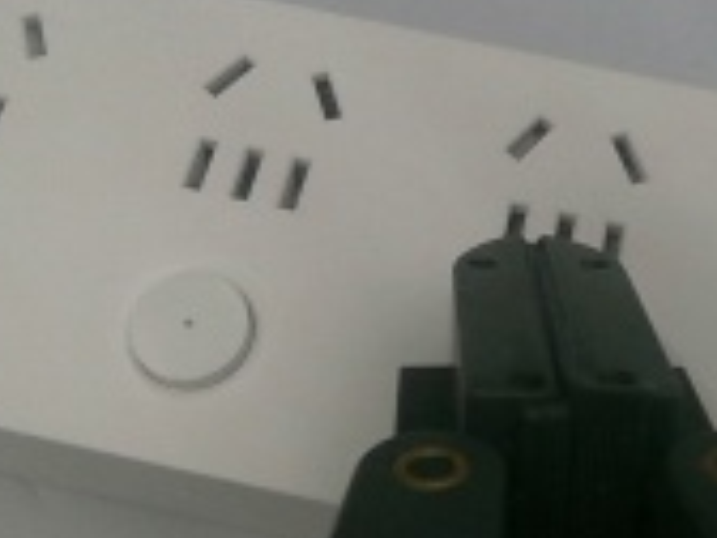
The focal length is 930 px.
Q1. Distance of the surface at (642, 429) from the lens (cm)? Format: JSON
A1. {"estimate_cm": 7.3}

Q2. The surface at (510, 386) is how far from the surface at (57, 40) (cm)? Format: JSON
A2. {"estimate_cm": 8.9}

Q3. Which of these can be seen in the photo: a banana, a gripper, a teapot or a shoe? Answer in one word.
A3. Gripper

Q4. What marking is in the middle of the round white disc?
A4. There is a small dark dot in the middle of it.

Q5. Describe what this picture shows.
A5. A dark gripper is held over a white power strip that has groups of slots and a round, button-like disc on its face.

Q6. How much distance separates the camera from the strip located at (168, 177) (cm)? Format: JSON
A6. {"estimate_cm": 12.3}

